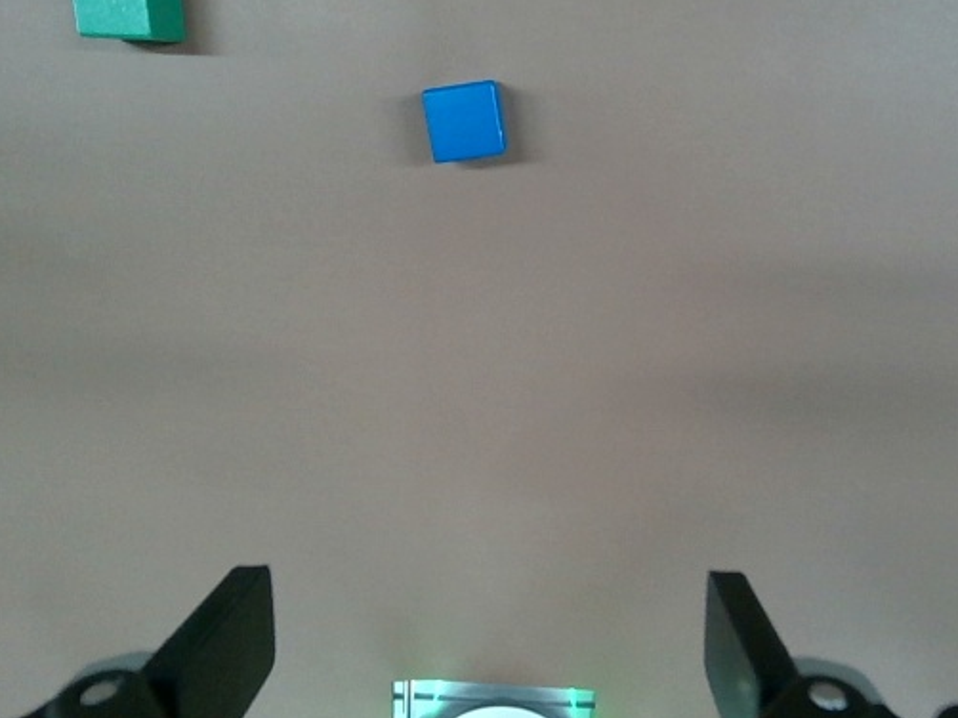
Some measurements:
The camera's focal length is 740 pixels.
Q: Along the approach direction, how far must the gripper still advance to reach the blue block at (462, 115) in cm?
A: Roughly 35.5 cm
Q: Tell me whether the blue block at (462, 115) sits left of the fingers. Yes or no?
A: Yes
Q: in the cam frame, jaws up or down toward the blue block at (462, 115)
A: Up
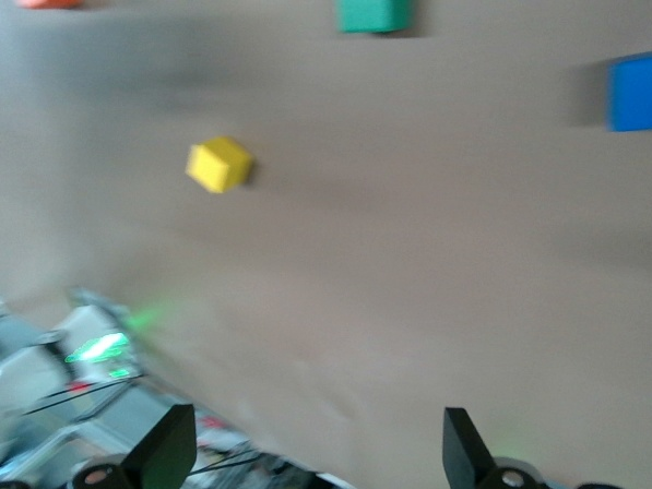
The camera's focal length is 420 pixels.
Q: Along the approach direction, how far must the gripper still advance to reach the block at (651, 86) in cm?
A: Roughly 15.0 cm
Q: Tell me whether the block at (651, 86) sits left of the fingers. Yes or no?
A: No
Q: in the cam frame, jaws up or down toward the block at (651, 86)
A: Up
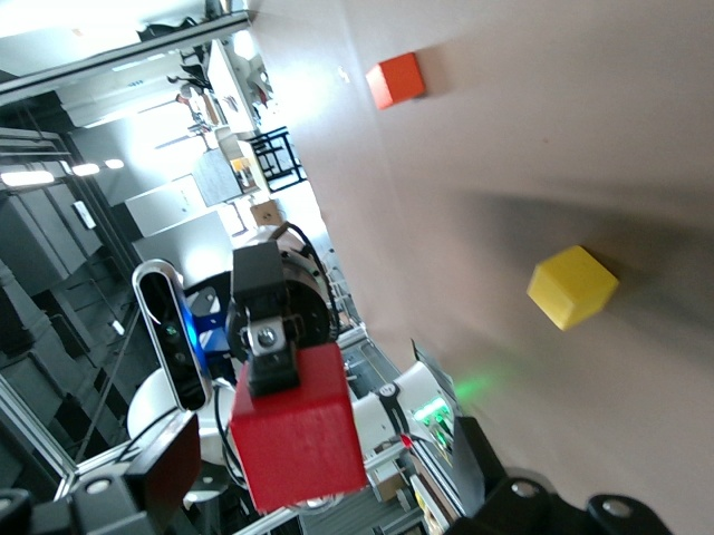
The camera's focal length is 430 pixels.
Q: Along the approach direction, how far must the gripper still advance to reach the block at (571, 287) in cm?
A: Roughly 21.2 cm
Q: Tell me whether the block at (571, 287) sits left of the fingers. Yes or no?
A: No
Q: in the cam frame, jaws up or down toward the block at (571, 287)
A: Up
